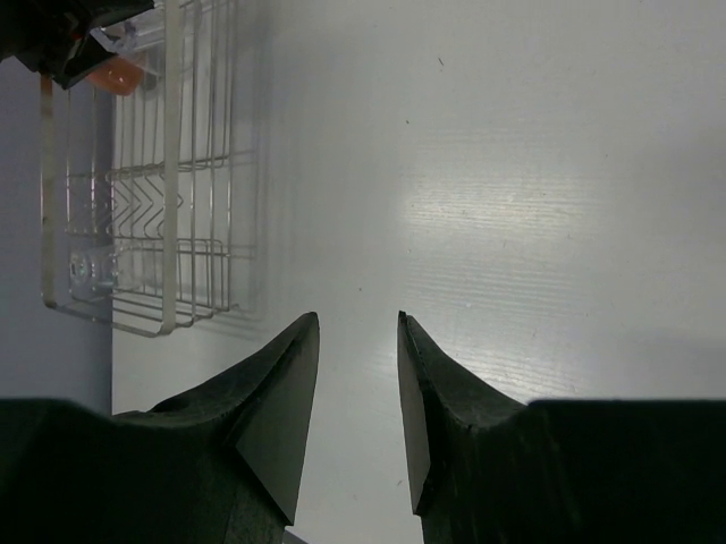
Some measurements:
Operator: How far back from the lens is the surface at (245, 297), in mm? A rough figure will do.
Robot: 520 millimetres.
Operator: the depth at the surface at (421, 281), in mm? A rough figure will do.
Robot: 384 millimetres.
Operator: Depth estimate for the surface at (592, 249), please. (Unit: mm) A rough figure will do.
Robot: 305 millimetres.
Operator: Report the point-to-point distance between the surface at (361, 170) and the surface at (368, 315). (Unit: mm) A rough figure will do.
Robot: 136 millimetres.
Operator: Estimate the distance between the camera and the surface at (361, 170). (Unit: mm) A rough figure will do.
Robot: 418 millimetres.
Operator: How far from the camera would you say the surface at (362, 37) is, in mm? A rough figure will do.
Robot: 413 millimetres.
